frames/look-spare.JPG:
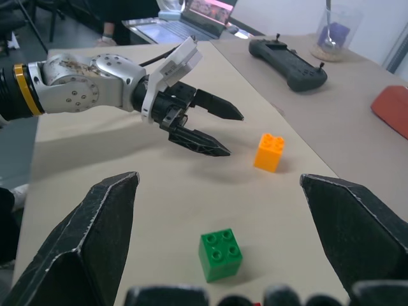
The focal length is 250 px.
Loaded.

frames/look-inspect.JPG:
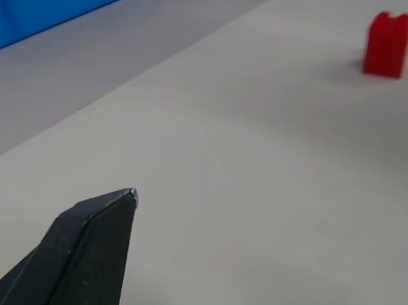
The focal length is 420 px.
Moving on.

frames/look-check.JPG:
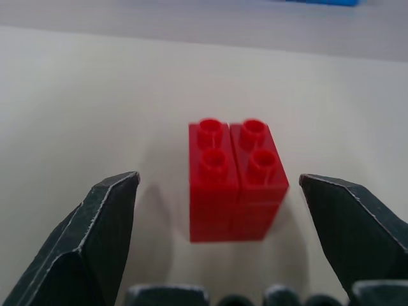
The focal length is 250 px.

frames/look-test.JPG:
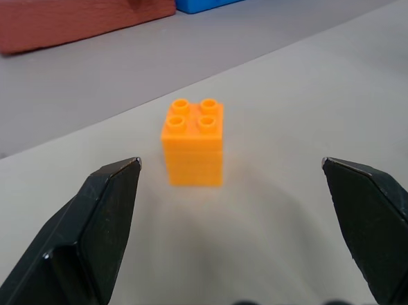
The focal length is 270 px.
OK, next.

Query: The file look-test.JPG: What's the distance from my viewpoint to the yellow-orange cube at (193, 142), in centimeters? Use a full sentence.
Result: The distance between the lens and the yellow-orange cube at (193, 142) is 13.8 centimeters.
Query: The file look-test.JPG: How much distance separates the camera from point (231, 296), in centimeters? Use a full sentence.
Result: The z-distance from the camera to point (231, 296) is 11.0 centimeters.
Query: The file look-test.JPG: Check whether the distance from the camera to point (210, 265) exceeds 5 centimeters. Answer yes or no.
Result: Yes.
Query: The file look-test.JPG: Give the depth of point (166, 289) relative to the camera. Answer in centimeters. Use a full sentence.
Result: The distance from the camera to point (166, 289) is 11.3 centimeters.
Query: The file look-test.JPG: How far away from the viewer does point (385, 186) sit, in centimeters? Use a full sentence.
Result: From the lens, point (385, 186) is about 7.1 centimeters away.
